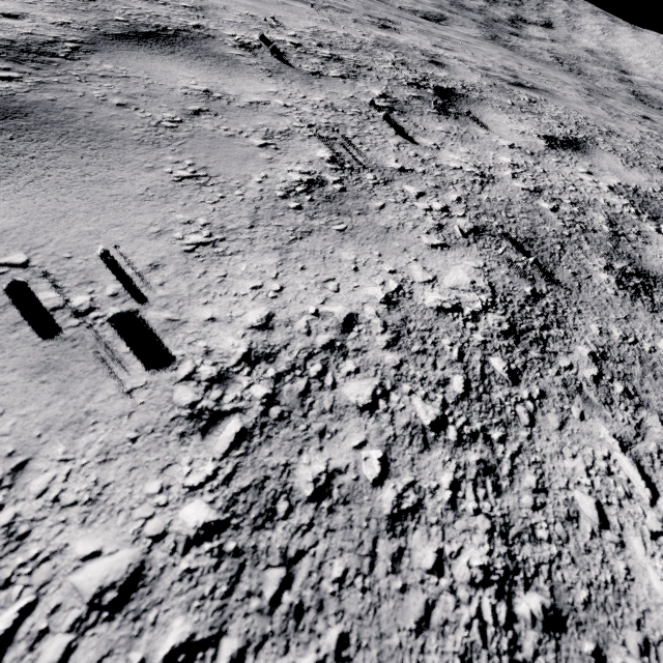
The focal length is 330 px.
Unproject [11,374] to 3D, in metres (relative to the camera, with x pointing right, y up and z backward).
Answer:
(-0.56, -0.07, -0.58)

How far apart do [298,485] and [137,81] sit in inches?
75.1

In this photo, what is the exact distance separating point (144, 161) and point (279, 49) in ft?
6.85

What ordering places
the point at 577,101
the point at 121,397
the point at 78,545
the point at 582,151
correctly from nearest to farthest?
the point at 78,545 < the point at 121,397 < the point at 582,151 < the point at 577,101

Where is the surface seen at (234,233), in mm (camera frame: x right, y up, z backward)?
(-283, 286, -969)

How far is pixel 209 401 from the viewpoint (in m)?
0.62

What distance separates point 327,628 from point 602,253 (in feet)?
5.53

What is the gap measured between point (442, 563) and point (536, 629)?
0.50 ft

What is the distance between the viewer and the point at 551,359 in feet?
2.95

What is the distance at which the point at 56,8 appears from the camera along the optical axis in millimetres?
1913

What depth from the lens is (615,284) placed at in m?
1.26

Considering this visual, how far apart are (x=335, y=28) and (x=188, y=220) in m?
4.12

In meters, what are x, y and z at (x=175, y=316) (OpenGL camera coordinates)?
(-0.34, 0.03, -0.73)

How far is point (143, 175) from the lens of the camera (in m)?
1.07

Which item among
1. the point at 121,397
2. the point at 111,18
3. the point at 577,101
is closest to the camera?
the point at 121,397

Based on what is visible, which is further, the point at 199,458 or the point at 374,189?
the point at 374,189

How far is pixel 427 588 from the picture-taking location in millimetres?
500

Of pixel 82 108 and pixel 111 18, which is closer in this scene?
pixel 82 108

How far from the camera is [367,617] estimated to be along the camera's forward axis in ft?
1.52

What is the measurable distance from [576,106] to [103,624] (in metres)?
5.94

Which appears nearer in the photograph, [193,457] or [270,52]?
[193,457]

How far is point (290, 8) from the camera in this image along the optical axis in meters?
3.99

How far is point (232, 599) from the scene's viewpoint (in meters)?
0.45
